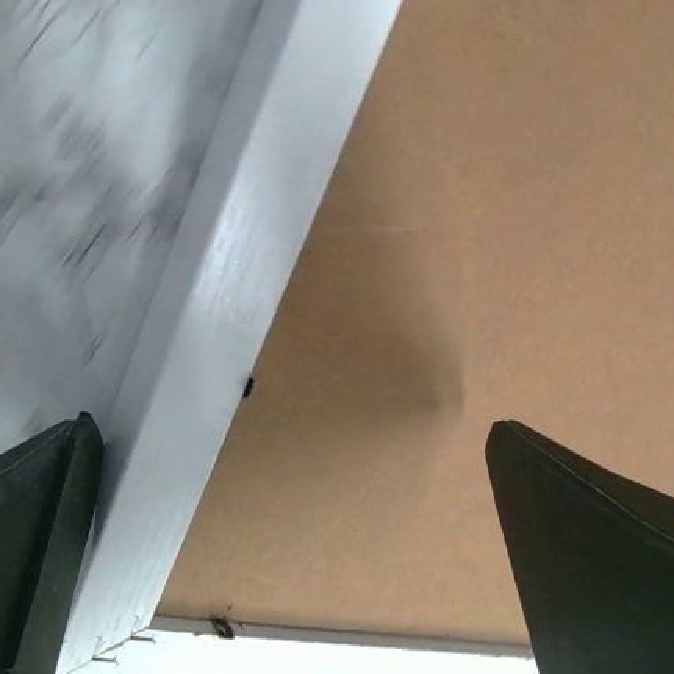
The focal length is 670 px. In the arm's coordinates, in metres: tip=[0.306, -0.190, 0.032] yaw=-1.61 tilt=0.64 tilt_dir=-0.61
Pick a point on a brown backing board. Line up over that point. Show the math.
Brown backing board: pixel (635, 250)
Going straight down, the gripper lands at: (277, 406)
Error right in the picture ~ 0.096 m
Error up in the picture ~ 0.032 m
Picture right, in the arm's axes = (cos(yaw), sin(yaw)) = (cos(-1.61), sin(-1.61)) = (-0.039, -0.999)
Picture up, in the arm's axes = (-sin(yaw), cos(yaw)) = (0.999, -0.039)
Move = error right * picture right + error up * picture up = 0.096 * (-0.039, -0.999) + 0.032 * (0.999, -0.039) = (0.028, -0.097) m
Goal = tip + move = (0.306, -0.190) + (0.028, -0.097) = (0.334, -0.287) m
Distance to move = sqrt(0.028**2 + (-0.097)**2) = 0.101 m
Already lined up (within 0.02 m)? 0.101 >= 0.02, so no
